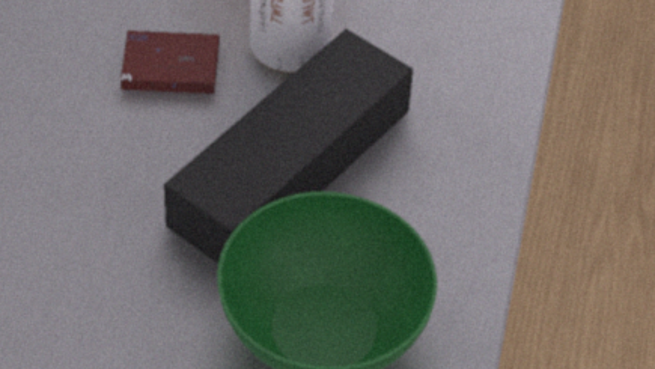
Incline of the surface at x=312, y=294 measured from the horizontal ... 0°
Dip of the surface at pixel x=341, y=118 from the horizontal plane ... 1°
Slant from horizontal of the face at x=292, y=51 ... 90°
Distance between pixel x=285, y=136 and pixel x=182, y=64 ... 11 cm
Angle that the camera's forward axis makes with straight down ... 40°
